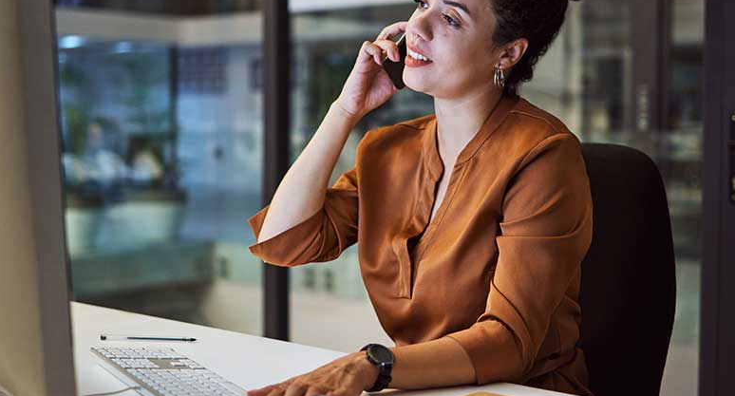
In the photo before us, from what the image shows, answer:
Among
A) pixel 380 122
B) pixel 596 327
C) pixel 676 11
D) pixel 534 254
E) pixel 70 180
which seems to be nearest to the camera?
pixel 534 254

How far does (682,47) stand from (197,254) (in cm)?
249

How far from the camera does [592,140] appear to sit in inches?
113

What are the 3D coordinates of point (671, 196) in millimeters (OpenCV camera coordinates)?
(871, -6, 2719)

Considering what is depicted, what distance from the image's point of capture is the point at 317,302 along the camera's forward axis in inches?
139

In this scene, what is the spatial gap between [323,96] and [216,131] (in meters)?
0.87

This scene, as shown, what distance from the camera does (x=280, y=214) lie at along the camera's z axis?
5.69 ft

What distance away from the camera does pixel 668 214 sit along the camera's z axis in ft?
5.68

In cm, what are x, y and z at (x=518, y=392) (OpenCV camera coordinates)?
(20, 26, 125)

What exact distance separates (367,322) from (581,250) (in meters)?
1.93

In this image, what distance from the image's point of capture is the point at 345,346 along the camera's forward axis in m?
3.44

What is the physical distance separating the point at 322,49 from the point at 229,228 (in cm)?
109

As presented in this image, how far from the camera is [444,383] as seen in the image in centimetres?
125

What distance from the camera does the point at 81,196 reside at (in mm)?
4468

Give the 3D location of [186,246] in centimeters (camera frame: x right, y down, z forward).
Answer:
(-85, 23, 443)

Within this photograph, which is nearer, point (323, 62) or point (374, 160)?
point (374, 160)

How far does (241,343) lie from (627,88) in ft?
5.63

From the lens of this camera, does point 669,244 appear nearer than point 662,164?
Yes

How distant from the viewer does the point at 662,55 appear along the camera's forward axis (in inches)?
108

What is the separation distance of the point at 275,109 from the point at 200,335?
6.46ft

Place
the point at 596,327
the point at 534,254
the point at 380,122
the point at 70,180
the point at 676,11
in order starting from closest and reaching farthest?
the point at 534,254 → the point at 596,327 → the point at 676,11 → the point at 380,122 → the point at 70,180

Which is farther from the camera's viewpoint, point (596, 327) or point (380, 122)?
point (380, 122)

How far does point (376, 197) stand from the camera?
173 centimetres
